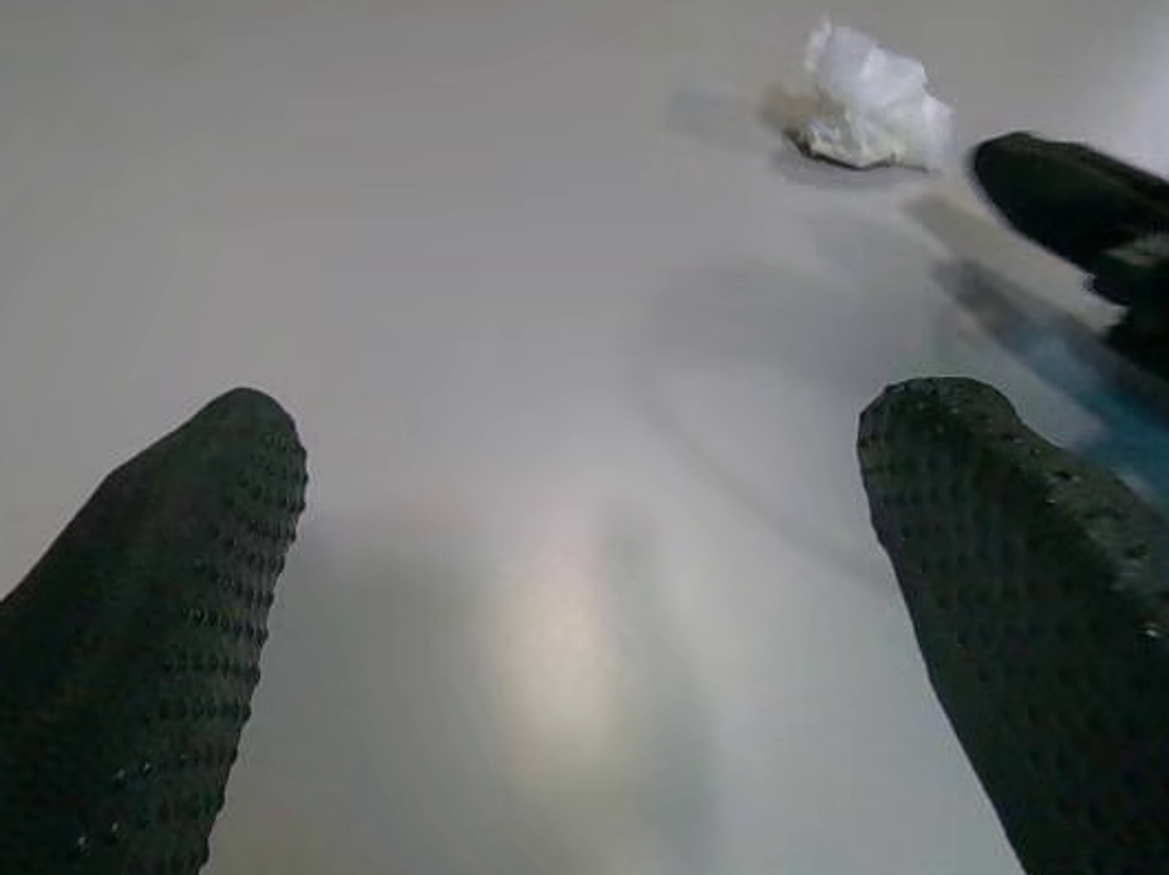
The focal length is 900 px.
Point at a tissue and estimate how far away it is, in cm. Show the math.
Pixel: (867, 100)
Edges: (852, 167), (890, 54)
Apparent size = √((890 − 852)² + (167 − 54)²) = 119 px
Physical size ≈ 4.5 cm
Distance from the camera = focal length × physical size ÷ apparent size = 900 × 4.5 ÷ 119 = 34.0 cm
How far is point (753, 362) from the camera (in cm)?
26.3
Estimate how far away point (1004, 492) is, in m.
0.075
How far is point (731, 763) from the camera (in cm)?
17.1
